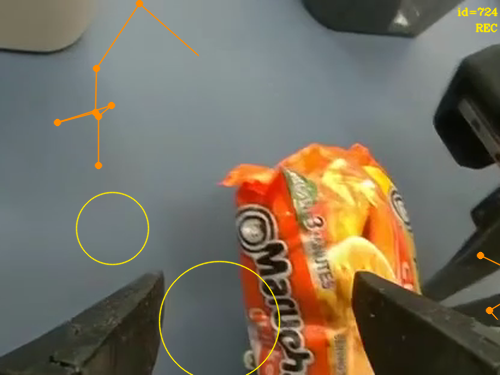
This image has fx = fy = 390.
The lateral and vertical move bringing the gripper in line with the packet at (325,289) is 0.7 inches to the right and 0.0 inches down.
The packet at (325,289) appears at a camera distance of 4.3 inches.
